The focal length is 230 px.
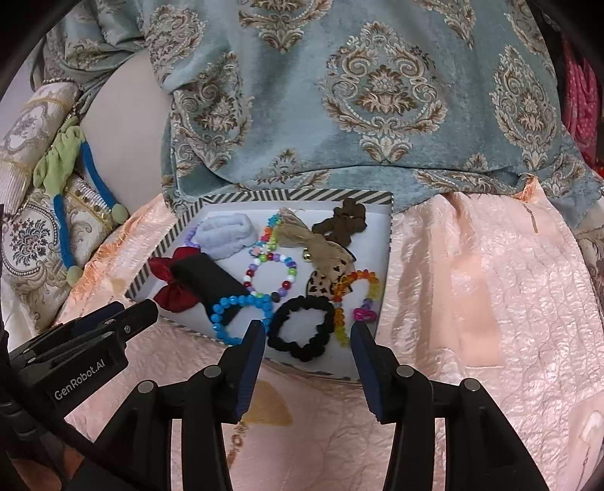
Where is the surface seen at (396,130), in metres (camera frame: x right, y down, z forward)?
(0.147, -0.219, 0.302)

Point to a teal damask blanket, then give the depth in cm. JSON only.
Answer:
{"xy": [340, 94], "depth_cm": 29.0}

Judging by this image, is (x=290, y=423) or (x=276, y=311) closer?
(x=290, y=423)

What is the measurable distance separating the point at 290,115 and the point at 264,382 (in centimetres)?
38.8

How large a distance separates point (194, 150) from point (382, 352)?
456mm

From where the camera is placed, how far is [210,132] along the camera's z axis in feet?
1.22

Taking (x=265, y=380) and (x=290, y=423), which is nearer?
(x=290, y=423)

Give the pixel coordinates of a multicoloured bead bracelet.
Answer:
[270, 277]

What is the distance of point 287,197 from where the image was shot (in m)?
0.33

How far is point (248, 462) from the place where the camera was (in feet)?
0.45

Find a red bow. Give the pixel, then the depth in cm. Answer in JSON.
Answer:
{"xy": [171, 293], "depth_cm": 26.5}

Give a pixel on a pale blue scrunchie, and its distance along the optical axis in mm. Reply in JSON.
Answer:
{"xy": [227, 233], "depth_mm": 282}

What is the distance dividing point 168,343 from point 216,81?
455 millimetres

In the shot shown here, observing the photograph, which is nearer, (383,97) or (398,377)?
(398,377)

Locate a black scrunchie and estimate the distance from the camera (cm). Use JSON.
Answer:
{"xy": [302, 328], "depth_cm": 21.5}

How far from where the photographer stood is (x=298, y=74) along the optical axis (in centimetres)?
29.0

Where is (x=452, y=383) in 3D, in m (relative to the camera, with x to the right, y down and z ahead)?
(0.105, 0.081, 0.126)

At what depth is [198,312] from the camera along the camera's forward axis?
0.845 feet

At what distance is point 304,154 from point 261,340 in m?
0.33

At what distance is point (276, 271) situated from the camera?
0.27 metres

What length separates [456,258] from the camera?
0.738ft

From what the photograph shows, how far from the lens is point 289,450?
0.14 meters

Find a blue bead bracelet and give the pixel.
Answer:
(241,303)
